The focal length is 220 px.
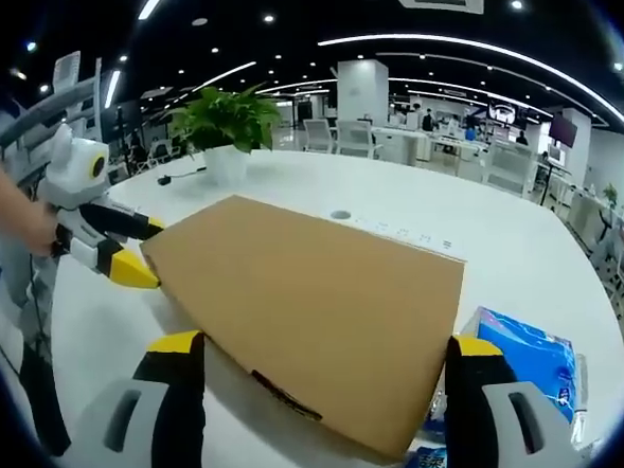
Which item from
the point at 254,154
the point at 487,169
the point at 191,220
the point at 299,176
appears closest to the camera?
the point at 191,220

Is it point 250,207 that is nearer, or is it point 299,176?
point 250,207

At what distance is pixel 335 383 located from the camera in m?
0.08

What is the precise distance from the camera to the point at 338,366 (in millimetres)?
91

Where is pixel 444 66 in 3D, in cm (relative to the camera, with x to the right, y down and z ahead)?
(305.0, -396.2, 341.5)

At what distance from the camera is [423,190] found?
23.31 inches

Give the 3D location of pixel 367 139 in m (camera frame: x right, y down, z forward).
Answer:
(0.692, -1.206, 2.602)

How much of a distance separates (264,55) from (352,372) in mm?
5709

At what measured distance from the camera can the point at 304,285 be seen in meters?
0.14

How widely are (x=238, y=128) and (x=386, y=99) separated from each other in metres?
5.68

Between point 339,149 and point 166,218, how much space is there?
8.666 ft

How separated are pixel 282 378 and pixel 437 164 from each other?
5124mm

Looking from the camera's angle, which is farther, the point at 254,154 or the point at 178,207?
the point at 254,154

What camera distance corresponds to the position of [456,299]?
0.12 metres

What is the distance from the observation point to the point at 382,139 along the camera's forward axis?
2721 millimetres

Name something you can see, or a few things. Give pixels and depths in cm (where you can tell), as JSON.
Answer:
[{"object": "potted plant", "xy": [227, 118], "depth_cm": 55.5}, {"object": "blue plastic packet", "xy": [523, 351]}]

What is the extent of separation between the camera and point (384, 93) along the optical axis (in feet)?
15.33

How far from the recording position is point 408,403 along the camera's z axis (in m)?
0.07
